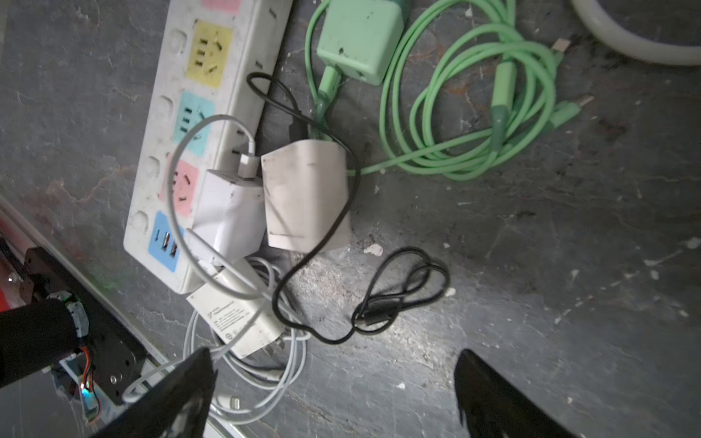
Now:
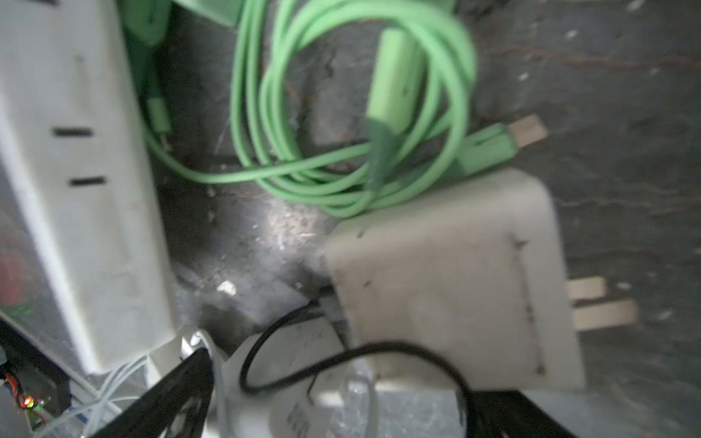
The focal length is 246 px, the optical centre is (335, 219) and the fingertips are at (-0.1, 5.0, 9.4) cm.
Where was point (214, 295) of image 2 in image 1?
[358, 257]
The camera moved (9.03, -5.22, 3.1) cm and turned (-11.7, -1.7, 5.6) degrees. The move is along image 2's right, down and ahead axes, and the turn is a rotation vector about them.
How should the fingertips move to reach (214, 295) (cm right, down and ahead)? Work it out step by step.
In image 1: (358, 257)
Lens distortion: small
With the camera's turn undone = (358, 257) rotated by (11.7, 1.7, -5.6) degrees = (366, 204)
Shift in x = 366 − 214 = 152 px
Pixels from centre = 366 − 335 = 31 px
Depth = (focal length × move right − pixels from centre × move ahead) ÷ shift = (246 × 9.03 − 31 × 3.1) ÷ 152 = (2221.38 − 96.1) ÷ 152 = 2125.28 ÷ 152 = 14.0 cm
Right of the camera ≈ -6.9 cm
Down from the camera ≈ 4.1 cm
From the fingertips = (right, down, depth) − fingertips = (-6.9, 4.1, 14.0) − (-0.1, 5.0, 9.4) = (-6.8, -0.9, 4.6) cm
Between the fingers? no
